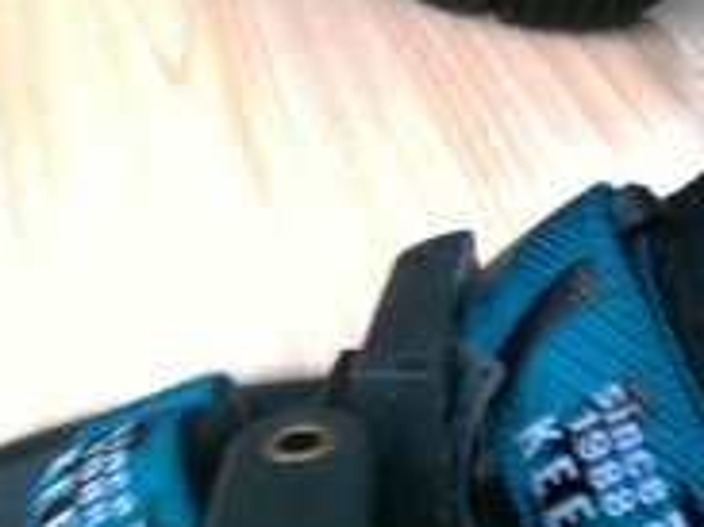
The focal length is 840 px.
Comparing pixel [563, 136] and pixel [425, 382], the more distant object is pixel [563, 136].
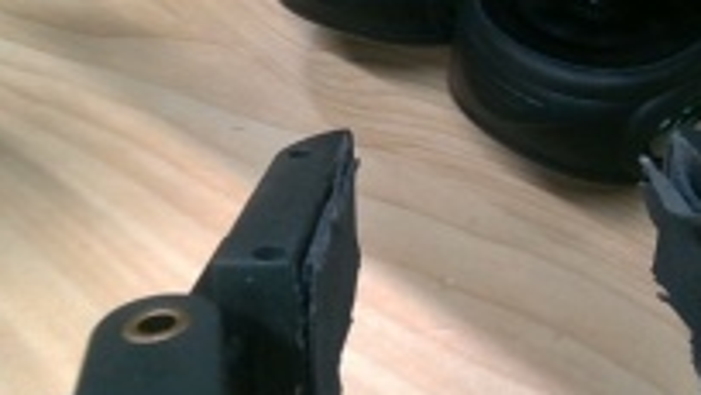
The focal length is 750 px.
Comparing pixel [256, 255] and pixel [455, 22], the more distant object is pixel [455, 22].
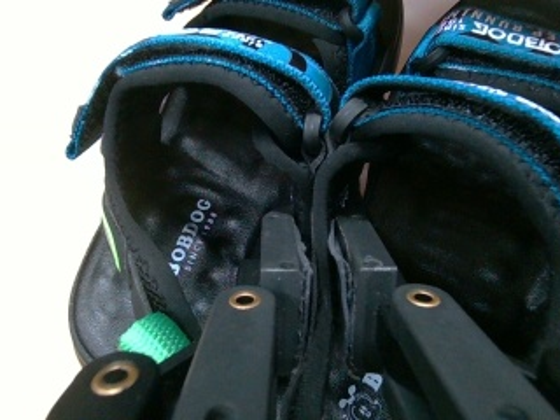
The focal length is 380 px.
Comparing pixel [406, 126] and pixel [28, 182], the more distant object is pixel [28, 182].
